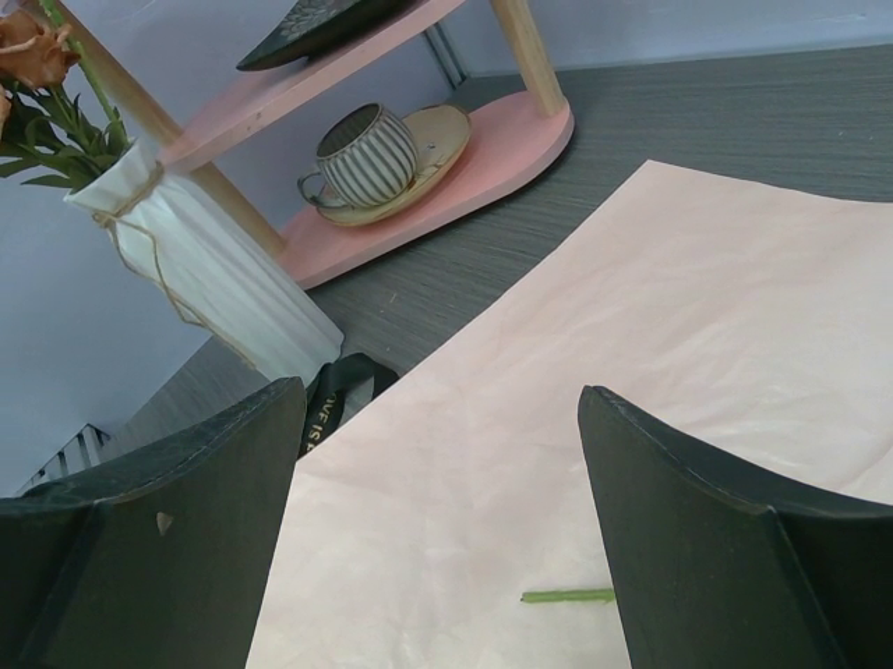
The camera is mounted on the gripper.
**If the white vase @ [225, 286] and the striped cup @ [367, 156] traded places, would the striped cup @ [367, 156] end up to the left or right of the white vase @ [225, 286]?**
left

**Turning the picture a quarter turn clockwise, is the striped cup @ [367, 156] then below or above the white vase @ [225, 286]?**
below

